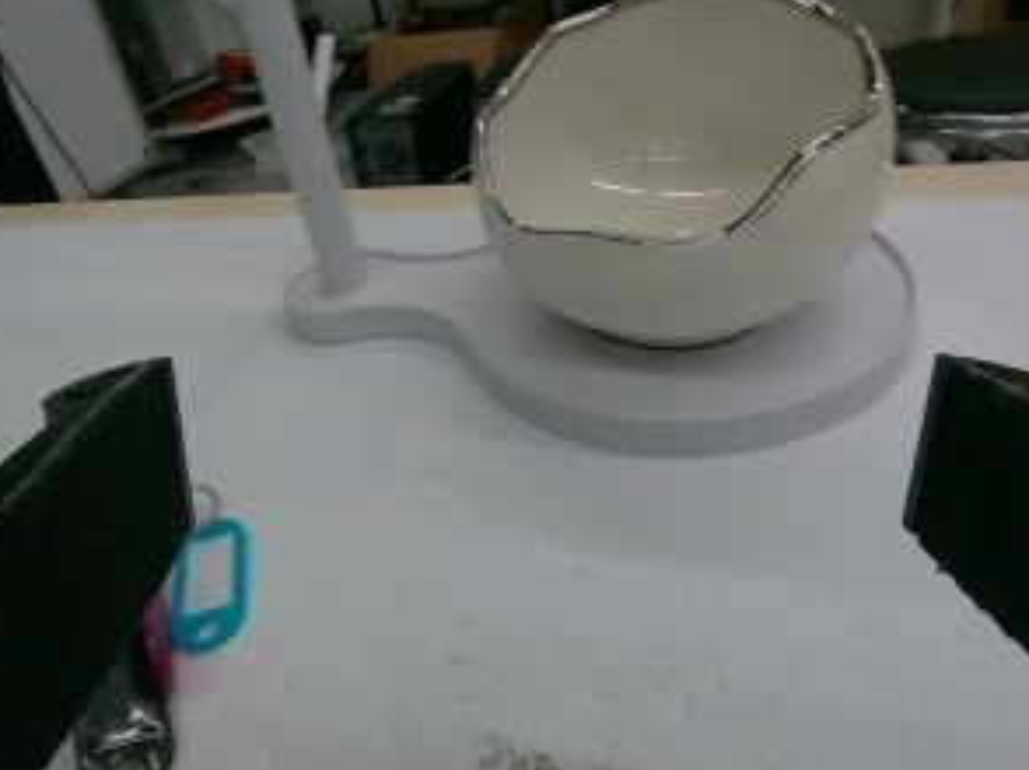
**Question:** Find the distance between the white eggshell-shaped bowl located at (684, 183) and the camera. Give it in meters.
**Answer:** Looks like 0.294 meters.

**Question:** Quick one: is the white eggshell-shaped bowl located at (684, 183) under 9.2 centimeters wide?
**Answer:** No.

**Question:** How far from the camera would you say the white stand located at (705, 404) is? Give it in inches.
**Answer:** 9.3 inches from the camera.

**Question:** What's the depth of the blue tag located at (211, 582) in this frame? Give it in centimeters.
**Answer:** Around 22.9 centimeters.

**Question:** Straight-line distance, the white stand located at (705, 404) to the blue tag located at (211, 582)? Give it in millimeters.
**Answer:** ~161 millimeters

